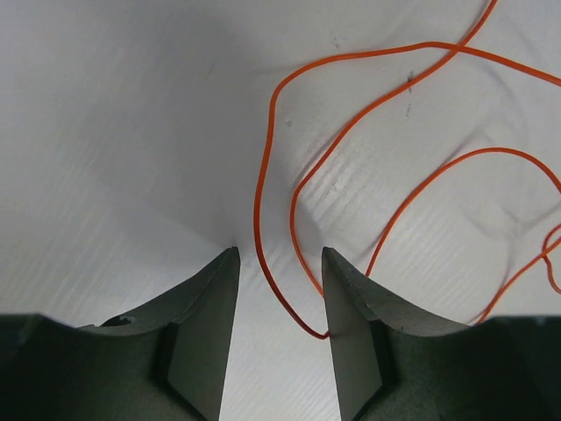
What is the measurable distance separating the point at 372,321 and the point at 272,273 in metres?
0.09

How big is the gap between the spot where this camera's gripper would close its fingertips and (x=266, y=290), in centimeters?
2.2

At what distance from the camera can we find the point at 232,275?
0.14m

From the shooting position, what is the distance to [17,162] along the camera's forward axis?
12.5 cm

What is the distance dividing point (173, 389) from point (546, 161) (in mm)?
180

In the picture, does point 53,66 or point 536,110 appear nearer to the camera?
point 53,66

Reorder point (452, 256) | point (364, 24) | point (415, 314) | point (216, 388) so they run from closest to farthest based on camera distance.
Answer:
point (415, 314) < point (216, 388) < point (364, 24) < point (452, 256)

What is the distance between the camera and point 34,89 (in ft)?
0.38

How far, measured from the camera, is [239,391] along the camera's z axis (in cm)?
18.3

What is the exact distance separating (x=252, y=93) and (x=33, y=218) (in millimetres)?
98

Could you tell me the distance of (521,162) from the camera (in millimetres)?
156

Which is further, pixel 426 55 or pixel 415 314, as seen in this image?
pixel 426 55

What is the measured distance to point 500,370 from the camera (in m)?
0.03

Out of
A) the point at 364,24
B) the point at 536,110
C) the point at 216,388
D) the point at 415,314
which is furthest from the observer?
the point at 536,110

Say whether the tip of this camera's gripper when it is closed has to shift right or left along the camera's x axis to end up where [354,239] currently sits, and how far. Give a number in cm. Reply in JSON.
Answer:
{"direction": "right", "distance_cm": 3.5}

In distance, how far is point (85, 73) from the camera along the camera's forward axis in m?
0.12

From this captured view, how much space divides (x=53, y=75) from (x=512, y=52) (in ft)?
0.57

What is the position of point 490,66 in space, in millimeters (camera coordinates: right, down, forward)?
(84, -60, 137)

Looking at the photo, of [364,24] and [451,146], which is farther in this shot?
[451,146]

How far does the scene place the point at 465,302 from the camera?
183 millimetres

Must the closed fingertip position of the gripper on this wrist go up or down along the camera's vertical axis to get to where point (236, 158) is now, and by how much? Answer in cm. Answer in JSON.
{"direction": "up", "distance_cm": 4.0}

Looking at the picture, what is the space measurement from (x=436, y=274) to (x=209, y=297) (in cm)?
12.6

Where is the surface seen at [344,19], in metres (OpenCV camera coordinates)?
(0.023, -0.071, 0.123)

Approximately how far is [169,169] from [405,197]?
10.2 cm

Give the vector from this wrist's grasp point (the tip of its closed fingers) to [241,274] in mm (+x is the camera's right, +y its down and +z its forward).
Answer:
(-17, 9, 7)

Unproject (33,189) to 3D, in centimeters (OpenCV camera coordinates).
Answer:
(-9.5, -1.0, 12.9)

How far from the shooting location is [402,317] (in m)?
0.07
